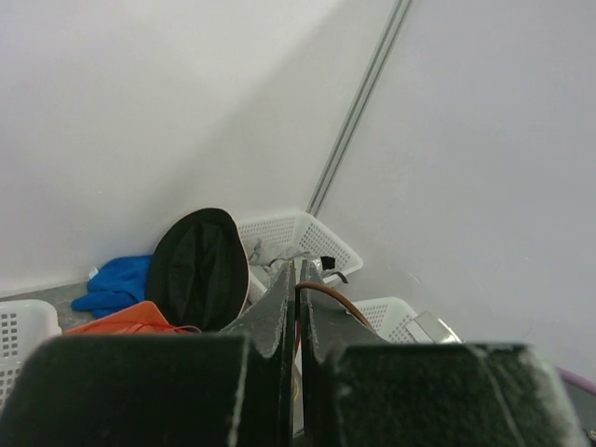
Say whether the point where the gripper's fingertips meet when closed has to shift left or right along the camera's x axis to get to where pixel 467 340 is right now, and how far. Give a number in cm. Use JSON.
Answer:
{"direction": "right", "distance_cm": 1.7}

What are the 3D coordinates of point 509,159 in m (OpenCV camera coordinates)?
(0.410, -0.129, 0.717)

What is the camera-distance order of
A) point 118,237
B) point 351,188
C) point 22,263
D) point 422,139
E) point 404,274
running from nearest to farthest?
point 22,263
point 118,237
point 422,139
point 404,274
point 351,188

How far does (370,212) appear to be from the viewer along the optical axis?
0.977 metres

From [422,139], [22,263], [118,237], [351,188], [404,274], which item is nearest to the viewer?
[22,263]

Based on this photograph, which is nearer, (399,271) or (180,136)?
(180,136)

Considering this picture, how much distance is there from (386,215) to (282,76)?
1.385 feet

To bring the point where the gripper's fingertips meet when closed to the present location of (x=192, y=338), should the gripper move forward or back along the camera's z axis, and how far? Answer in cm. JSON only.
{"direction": "back", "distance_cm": 11.5}

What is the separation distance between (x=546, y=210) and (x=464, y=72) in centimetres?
33.0

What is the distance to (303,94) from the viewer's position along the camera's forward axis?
0.840m

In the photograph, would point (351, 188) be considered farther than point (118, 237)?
Yes

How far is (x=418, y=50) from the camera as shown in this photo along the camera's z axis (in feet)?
2.728

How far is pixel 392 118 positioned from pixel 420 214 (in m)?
0.247

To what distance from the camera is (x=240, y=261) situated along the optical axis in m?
0.716

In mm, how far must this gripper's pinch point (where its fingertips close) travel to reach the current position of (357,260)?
854

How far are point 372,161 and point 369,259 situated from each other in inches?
10.30

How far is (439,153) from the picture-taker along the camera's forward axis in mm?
822

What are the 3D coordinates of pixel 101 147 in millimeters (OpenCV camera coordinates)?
(-354, -136, 636)

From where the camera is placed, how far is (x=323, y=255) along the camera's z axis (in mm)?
1052

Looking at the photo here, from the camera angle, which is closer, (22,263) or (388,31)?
(22,263)

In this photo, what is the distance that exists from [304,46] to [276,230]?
49.3 centimetres

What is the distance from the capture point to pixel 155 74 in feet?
2.025

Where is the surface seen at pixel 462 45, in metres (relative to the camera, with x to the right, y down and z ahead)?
(0.335, -0.379, 0.761)

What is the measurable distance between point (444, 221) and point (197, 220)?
1.816 feet

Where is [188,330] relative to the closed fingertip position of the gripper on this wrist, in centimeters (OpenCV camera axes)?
(-21.7, 18.2, 54.1)

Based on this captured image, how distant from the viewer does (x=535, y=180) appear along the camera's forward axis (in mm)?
689

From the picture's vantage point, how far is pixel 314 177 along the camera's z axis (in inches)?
41.15
